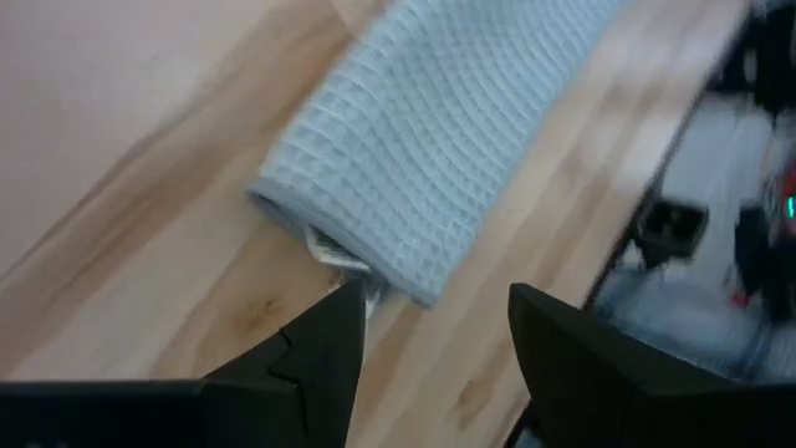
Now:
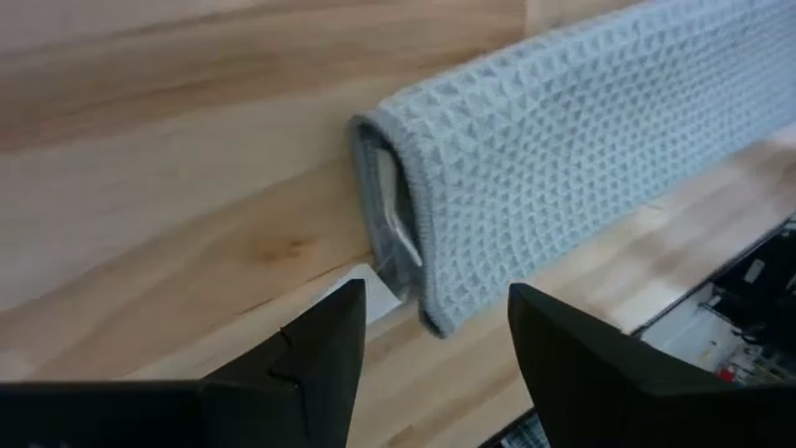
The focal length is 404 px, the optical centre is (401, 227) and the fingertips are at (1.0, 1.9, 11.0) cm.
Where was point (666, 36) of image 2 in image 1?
out of view
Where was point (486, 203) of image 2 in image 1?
[401, 186]
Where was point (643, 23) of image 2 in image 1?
out of view
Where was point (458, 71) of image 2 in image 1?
[305, 110]
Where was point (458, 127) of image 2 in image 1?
[324, 156]
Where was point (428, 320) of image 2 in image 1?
[416, 301]
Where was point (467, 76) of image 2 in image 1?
[313, 110]
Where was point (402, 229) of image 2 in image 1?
[334, 255]
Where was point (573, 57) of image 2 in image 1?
[395, 38]
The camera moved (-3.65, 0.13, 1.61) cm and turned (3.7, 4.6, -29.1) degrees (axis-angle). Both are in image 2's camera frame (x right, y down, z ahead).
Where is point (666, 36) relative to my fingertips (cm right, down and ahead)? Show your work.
Same point in image 1: out of view, so can't triangulate
Depth ≈ 14.7 cm
Right of the camera ≈ 9.8 cm
Down from the camera ≈ -7.1 cm
Offset = (right, down, depth) − fingertips = (9.8, -7.1, 14.7) − (1.0, 1.9, 11.0) = (8.8, -9.0, 3.7) cm
Between the fingers? no
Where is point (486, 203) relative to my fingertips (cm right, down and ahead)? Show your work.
Same point in image 1: (401, 186)
Lens distortion: small
Corrected for the turn = (401, 186) rotated by (-3.7, -4.6, 29.1) degrees = (383, 208)
Shift in x = 383 − 486 = -103 px
Pixels from centre = 383 − 401 = -18 px
Depth = (focal length × move right − pixels from centre × move ahead) ÷ shift = (404 × (-3.65) − (-18) × 1.61) ÷ (-103) = (-1474.6 − (-28.98)) ÷ (-103) = -1445.62 ÷ (-103) = 14.0 cm
Right of the camera = (x − centre x) × depth ÷ focal length = (486 − 401) × 14.0 ÷ 404 = 2.9 cm
Down from the camera = (y − centre y) × depth ÷ focal length = (203 − 227) × 14.0 ÷ 404 = -0.8 cm
Offset = (right, down, depth) − fingertips = (2.9, -0.8, 14.0) − (1.0, 1.9, 11.0) = (1.9, -2.7, 3.0) cm
Between the fingers? no
